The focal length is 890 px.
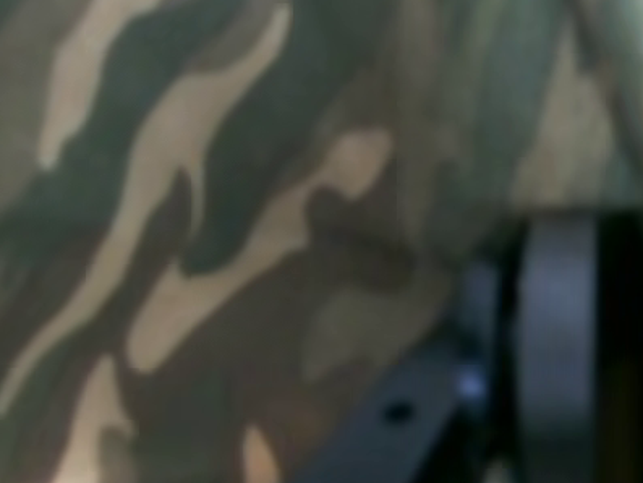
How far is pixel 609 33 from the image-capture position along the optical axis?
4.08 inches

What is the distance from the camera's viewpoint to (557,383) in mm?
90

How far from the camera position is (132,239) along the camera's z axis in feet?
0.457

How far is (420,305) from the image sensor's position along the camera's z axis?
0.117 metres

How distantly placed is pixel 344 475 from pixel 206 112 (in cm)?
7.2

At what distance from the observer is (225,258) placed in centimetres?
13.4

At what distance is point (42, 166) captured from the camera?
0.142 meters

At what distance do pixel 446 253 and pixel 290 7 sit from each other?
0.134 ft

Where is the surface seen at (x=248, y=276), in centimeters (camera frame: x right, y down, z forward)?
(-0.9, 0.5, 13.3)

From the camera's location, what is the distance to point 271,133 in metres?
0.132

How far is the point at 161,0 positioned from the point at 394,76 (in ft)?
0.114

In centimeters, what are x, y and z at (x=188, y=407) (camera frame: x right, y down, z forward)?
(-1.7, 2.3, 13.2)

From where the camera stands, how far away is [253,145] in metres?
0.133

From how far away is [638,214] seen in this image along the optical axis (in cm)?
10.1

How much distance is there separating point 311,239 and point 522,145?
0.034 m

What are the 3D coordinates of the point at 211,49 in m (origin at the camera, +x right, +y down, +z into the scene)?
(-0.013, -0.026, 0.135)
